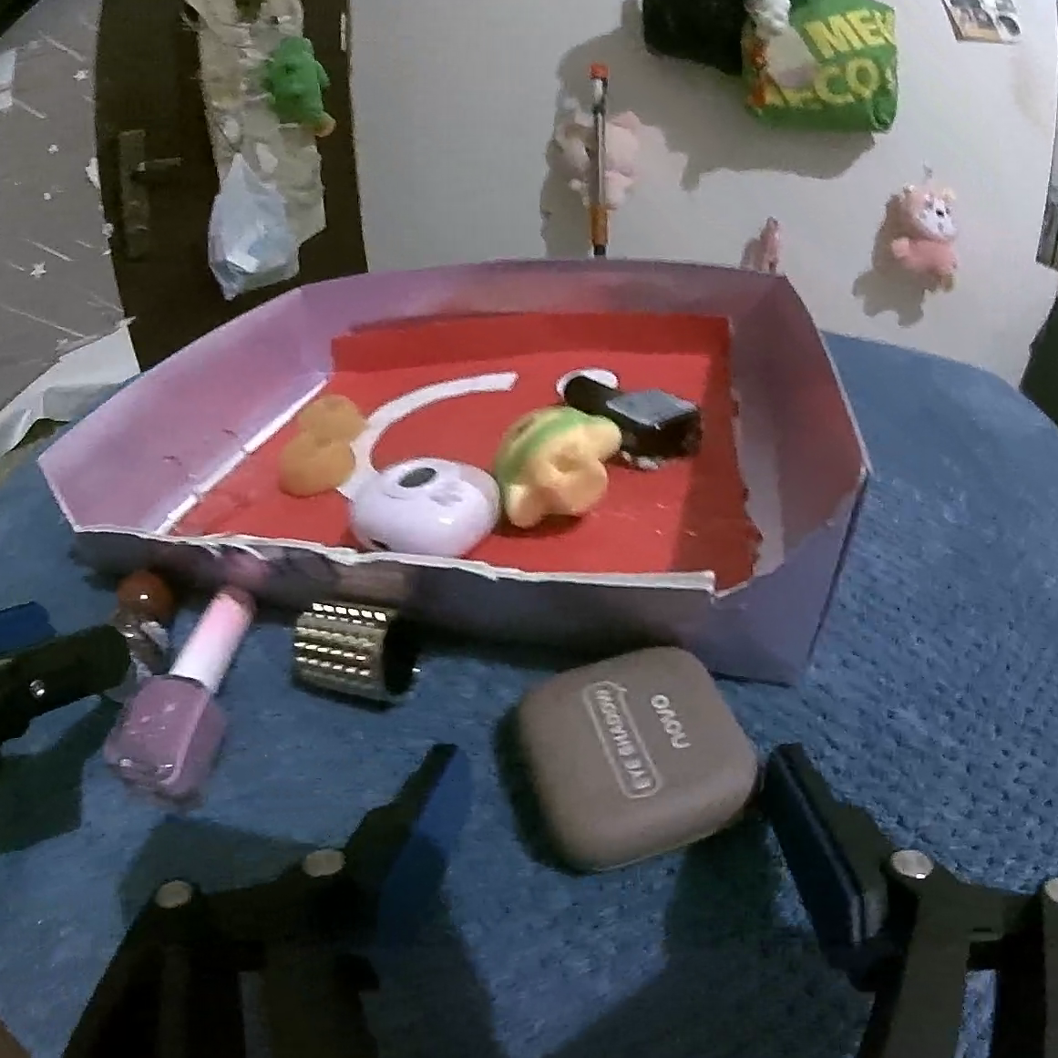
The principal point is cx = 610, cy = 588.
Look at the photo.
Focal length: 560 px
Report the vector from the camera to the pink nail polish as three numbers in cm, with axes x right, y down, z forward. [-12.2, 2.7, 11.9]
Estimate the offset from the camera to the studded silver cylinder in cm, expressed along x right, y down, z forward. [-7.0, 1.3, 13.3]
